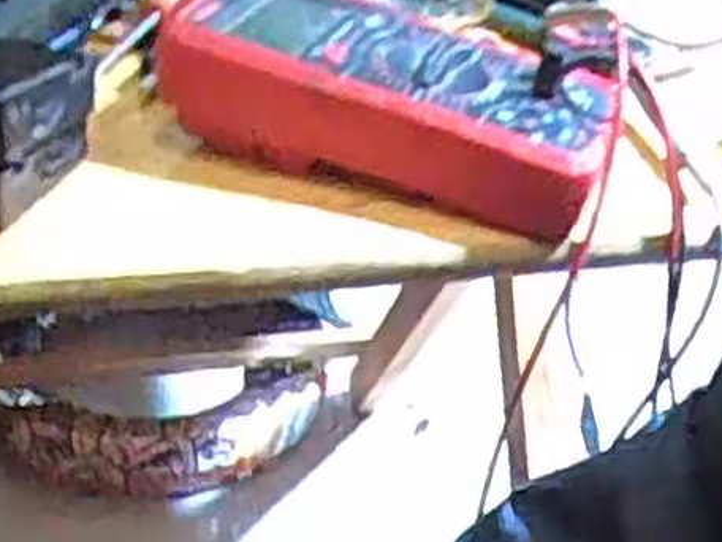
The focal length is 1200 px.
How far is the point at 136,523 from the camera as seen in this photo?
1.081 meters

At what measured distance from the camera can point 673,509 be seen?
16.54 inches

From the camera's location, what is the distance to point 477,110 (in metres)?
0.468

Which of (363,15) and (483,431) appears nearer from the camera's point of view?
(363,15)

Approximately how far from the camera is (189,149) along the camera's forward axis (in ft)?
1.645

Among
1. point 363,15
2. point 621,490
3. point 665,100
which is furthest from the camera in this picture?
point 665,100

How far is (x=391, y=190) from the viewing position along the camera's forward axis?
1.570 feet

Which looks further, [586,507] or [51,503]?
[51,503]

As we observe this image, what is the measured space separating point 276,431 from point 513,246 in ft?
2.297

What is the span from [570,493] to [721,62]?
31.0 centimetres

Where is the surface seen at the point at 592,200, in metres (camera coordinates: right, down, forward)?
(0.090, -0.027, 0.460)

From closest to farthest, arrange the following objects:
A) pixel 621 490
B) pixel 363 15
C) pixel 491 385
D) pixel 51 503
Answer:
1. pixel 621 490
2. pixel 363 15
3. pixel 51 503
4. pixel 491 385

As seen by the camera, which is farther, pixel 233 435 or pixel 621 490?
pixel 233 435

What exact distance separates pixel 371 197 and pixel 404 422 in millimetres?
772

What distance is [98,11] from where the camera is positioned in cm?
60.1

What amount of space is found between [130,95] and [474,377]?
0.718 m

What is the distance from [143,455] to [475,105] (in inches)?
27.26

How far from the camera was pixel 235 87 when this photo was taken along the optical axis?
1.560 ft

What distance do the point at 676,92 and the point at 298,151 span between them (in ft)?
0.751

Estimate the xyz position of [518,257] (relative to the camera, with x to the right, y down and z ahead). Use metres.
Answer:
(0.061, -0.005, 0.467)

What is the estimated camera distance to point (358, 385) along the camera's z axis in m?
1.212

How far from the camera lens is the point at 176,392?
1214 millimetres

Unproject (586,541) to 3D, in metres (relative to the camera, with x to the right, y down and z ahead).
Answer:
(0.081, 0.096, 0.425)
